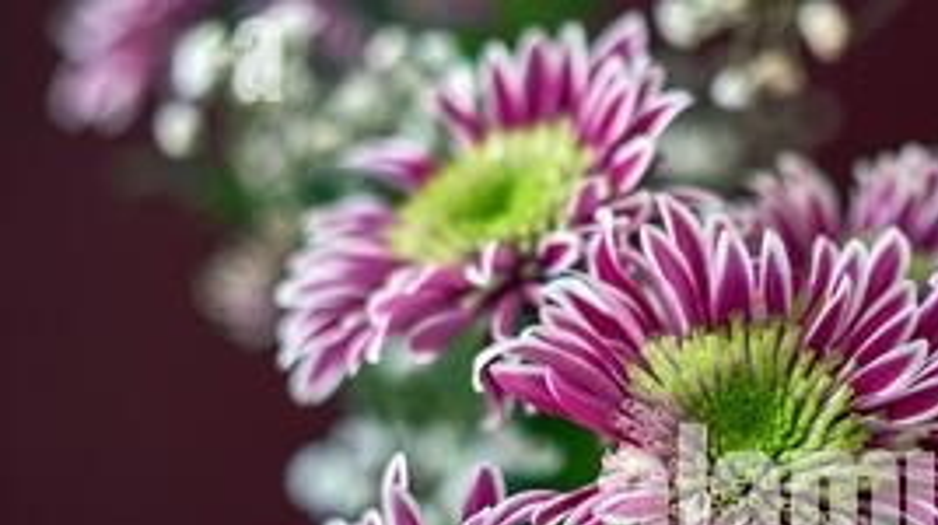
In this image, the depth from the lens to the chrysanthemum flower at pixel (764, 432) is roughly 0.342 metres.
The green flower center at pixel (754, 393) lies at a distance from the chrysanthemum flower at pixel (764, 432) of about 0.005 metres.
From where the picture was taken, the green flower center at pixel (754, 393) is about 0.345 metres away.
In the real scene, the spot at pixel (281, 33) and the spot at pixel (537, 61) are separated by 0.074 metres, point to point.
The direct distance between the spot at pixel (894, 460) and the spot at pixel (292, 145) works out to 0.175 metres.
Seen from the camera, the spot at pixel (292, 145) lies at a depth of 0.478 metres.
